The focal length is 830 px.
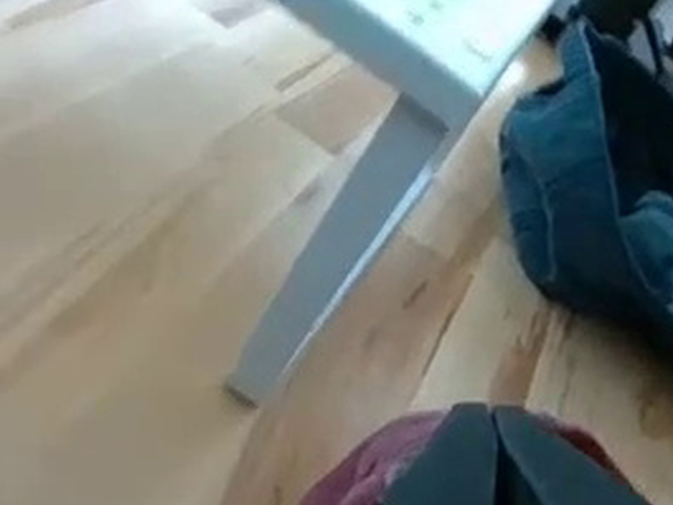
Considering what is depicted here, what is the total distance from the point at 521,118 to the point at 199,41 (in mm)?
172

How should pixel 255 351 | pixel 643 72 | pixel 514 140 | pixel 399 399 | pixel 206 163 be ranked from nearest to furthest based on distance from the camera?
pixel 255 351, pixel 399 399, pixel 206 163, pixel 514 140, pixel 643 72

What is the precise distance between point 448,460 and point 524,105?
1.291 ft

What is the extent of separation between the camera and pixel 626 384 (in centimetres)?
39.1

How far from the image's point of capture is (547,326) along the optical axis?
395mm

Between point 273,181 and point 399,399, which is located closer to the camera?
point 399,399

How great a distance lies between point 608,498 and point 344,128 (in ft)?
1.233

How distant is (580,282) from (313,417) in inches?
7.23

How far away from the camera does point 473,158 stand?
1.585 ft

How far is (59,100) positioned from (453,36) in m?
0.198

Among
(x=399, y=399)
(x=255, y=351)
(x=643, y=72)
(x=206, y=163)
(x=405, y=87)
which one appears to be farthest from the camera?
(x=643, y=72)

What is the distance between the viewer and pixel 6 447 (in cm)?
23.0

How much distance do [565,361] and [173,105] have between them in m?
0.216

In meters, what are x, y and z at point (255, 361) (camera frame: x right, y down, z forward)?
(-0.026, 0.036, 0.271)

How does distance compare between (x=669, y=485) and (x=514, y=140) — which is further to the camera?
(x=514, y=140)

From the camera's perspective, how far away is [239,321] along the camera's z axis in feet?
1.002

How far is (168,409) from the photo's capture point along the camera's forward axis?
0.263m

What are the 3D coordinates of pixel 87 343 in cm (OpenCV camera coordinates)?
(-7.9, 3.0, 26.8)

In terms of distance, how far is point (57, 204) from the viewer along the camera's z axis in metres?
0.306

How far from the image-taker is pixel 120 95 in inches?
14.53

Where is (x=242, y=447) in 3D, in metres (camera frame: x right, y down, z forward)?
(-0.030, 0.063, 0.265)

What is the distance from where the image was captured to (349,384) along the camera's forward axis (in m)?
0.307

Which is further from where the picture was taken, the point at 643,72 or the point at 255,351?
the point at 643,72
